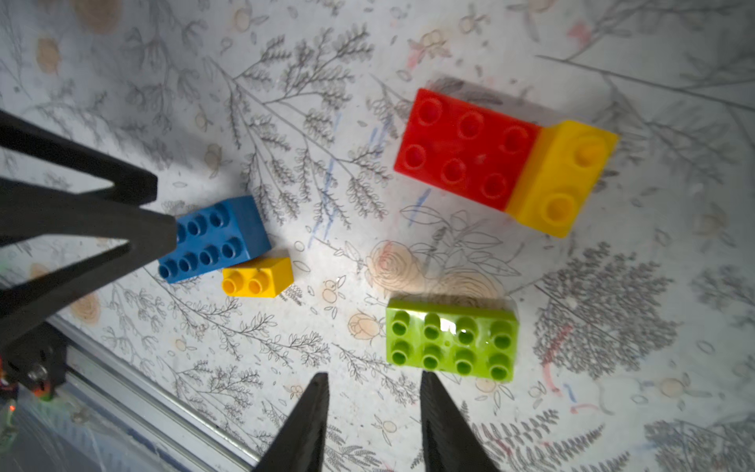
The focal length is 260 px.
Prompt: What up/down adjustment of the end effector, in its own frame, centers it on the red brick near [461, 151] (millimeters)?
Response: Up by 69 millimeters

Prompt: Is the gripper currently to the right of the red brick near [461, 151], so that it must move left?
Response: No

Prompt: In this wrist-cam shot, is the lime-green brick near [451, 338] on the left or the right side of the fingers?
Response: Right

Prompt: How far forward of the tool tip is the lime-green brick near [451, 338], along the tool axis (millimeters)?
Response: 35 millimeters

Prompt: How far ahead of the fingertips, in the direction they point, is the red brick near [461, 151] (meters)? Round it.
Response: 0.04 meters

